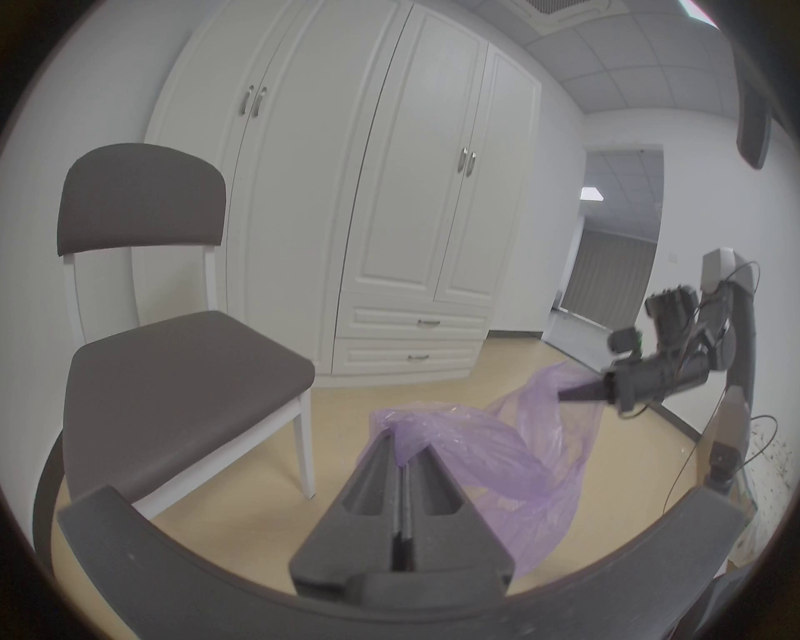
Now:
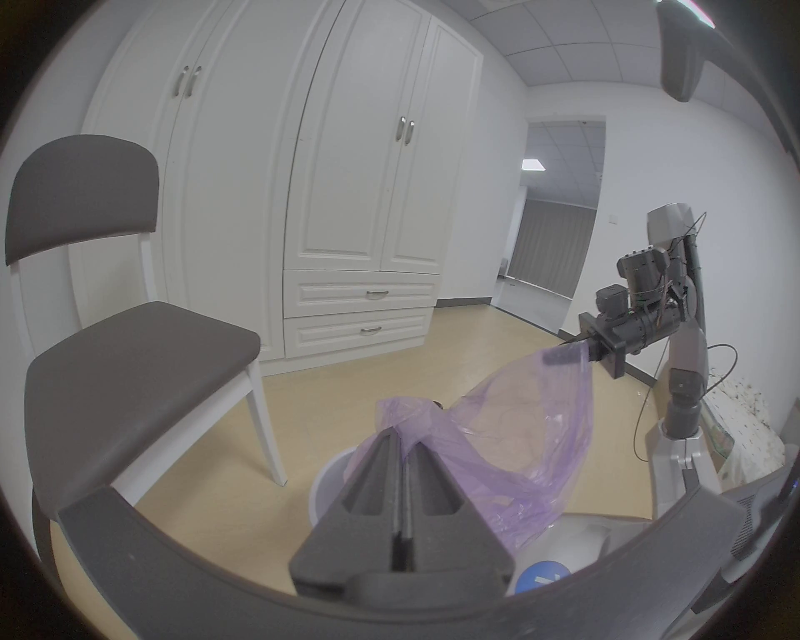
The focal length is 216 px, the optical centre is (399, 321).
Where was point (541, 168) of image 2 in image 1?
[600, 197]
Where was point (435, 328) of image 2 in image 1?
[482, 360]
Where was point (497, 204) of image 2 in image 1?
[554, 235]
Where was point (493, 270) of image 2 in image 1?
[547, 302]
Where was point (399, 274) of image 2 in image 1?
[452, 305]
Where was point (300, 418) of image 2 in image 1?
[337, 436]
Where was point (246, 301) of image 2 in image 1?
[302, 317]
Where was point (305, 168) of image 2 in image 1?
[368, 196]
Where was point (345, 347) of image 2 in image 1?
[390, 371]
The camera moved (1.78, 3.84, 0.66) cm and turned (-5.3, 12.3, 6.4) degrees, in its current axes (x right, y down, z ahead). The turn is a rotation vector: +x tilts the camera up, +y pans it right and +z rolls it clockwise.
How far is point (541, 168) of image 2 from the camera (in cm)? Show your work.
Same point in image 1: (600, 197)
Lens distortion: too large to triangulate
Depth by eye ≈ 357.8 cm
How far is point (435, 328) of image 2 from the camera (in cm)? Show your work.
Same point in image 1: (482, 360)
Lens distortion: small
Corrected for the turn = (482, 360) rotated by (5.3, -12.3, -6.4) degrees = (434, 332)
Shift in y = 332 - 328 = 4 px, too small to triangulate
Depth by eye ≈ 162.9 cm
